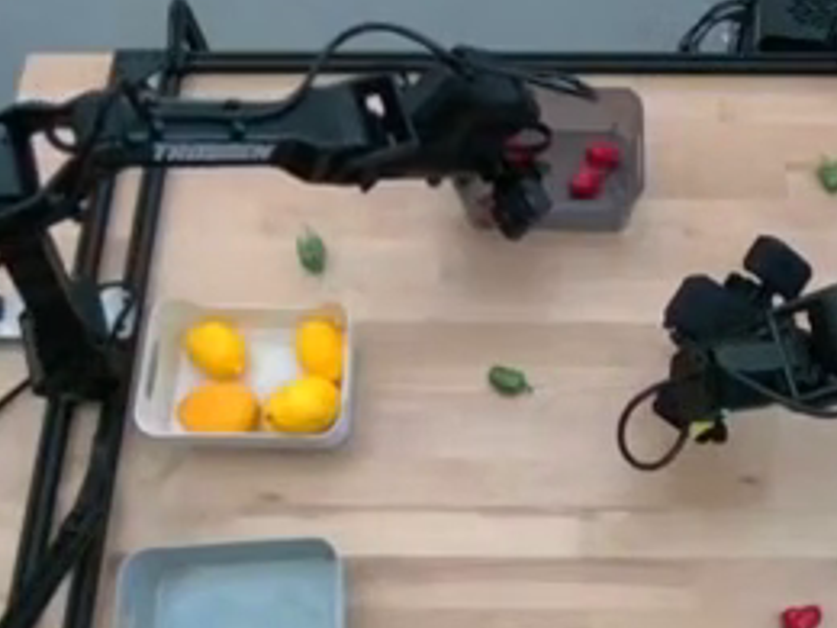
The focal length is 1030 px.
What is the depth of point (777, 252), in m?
0.897
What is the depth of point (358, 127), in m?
0.802
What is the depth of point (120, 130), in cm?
69.8
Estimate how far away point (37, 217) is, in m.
0.696
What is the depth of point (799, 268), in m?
0.908
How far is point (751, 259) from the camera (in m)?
0.903
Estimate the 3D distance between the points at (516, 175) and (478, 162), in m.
0.038
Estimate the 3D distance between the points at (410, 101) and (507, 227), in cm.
16.2
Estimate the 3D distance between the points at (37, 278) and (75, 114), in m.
0.178
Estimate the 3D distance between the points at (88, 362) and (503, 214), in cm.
39.7
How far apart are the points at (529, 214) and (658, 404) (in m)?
0.200
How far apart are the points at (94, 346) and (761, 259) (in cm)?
59.6
